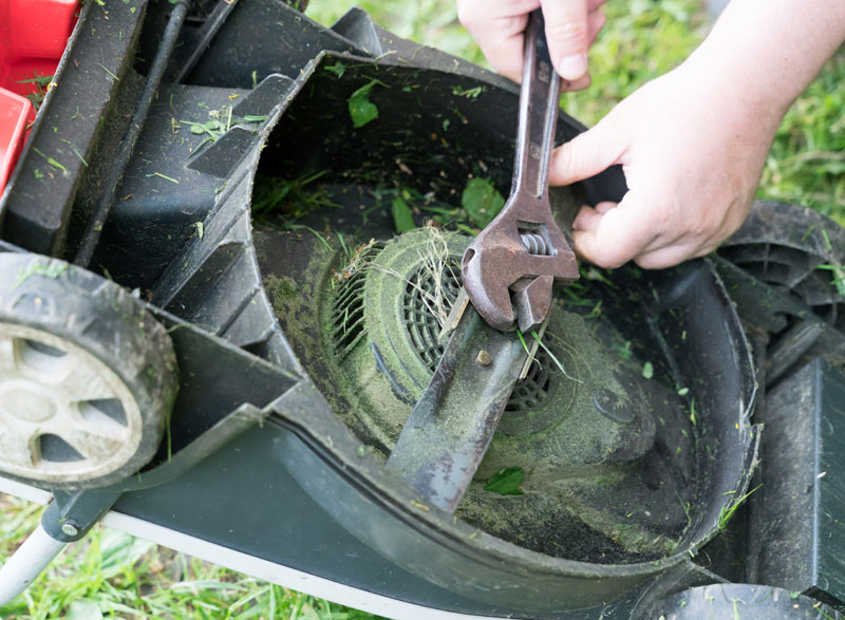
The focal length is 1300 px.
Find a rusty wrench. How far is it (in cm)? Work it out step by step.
Position in the image: (525, 214)
Endpoints: (509, 329), (541, 12)
Span in pixels = √((541 − 509)² + (329 − 12)²) = 319 px
Real span ≈ 18.5 cm
Distance = focal length × real span / span in pixels = 1300 × 18.5 / 319 = 75.4 cm
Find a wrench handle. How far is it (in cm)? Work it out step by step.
Position in the image: (536, 112)
Endpoints: (533, 196), (540, 11)
Span in pixels = √((540 − 533)² + (196 − 11)²) = 185 px
Real span ≈ 11.6 cm
Distance = focal length × real span / span in pixels = 1300 × 11.6 / 185 = 81.5 cm
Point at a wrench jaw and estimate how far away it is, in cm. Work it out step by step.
Position in the image: (515, 275)
Endpoints: (470, 300), (568, 244)
Span in pixels = √((568 − 470)² + (300 − 244)²) = 113 px
Real span ≈ 6.3 cm
Distance = focal length × real span / span in pixels = 1300 × 6.3 / 113 = 72.5 cm
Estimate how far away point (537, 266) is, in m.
0.74
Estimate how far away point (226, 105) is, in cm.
77.8
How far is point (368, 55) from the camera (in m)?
0.82
